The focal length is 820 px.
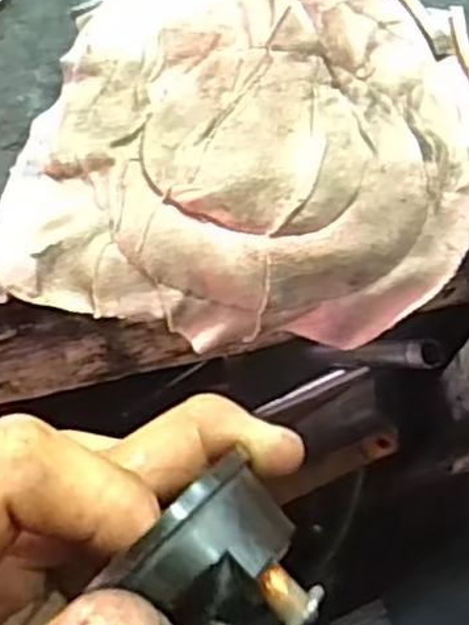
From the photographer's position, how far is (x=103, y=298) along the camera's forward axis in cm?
27.8

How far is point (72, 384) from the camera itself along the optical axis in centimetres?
34.6

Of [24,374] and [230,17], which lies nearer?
[230,17]

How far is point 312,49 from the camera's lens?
0.292 meters

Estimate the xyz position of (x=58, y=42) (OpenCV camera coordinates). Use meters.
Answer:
(-0.066, -0.102, 0.311)

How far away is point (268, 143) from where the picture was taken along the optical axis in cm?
27.8

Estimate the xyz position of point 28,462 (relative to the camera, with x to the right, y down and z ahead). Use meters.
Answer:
(-0.041, 0.030, 0.178)

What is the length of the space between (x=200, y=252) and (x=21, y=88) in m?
0.098

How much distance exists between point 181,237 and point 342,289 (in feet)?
0.193

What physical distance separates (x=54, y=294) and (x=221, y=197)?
62 mm

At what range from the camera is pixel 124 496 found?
189 mm

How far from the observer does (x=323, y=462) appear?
65.4 cm

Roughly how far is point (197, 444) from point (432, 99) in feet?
0.516

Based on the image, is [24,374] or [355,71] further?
[24,374]

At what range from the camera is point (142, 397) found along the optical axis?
726 millimetres

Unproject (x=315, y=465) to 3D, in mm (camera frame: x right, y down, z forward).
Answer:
(65, 117, 655)

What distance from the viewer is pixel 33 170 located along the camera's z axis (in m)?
0.290

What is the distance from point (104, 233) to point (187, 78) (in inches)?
2.58

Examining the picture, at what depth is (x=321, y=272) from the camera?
276 mm

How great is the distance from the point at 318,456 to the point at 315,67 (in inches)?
16.39

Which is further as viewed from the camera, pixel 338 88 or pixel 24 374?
pixel 24 374
